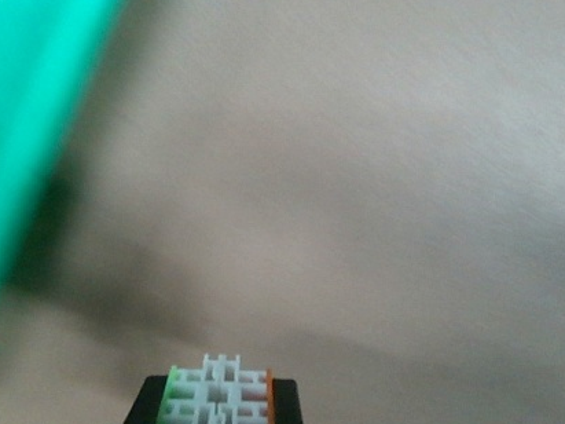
- what is distance of pixel (30,13) to the camera
A rough figure will do.
- 170 mm
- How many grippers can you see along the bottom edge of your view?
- Just one
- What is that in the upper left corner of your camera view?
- It's part of a blurry, bright teal-green object with a straight edge, too close and out of focus to identify.
- Would you say the spot seen at (217,421) is behind pixel (51,335), depth-wise, from the camera's view? (yes/no)
- no
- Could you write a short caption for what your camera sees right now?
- Gripper over a blurry beige-grey surface
